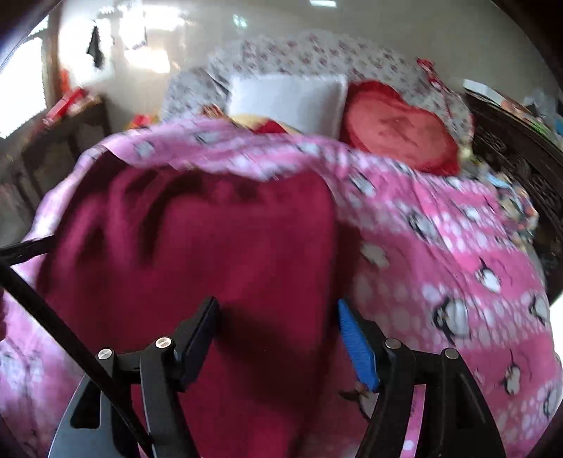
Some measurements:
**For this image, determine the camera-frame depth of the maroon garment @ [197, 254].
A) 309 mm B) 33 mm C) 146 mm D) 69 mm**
C) 146 mm

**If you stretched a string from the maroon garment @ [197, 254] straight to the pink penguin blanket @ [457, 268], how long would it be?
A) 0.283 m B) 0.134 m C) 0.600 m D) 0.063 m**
A) 0.283 m

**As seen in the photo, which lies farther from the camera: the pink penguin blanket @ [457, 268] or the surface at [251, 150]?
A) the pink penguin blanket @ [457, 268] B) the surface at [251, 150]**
B) the surface at [251, 150]

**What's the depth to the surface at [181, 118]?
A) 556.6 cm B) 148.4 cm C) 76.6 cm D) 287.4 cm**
C) 76.6 cm

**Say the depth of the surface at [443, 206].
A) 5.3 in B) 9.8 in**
B) 9.8 in

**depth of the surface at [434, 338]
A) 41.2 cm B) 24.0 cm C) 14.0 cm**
C) 14.0 cm

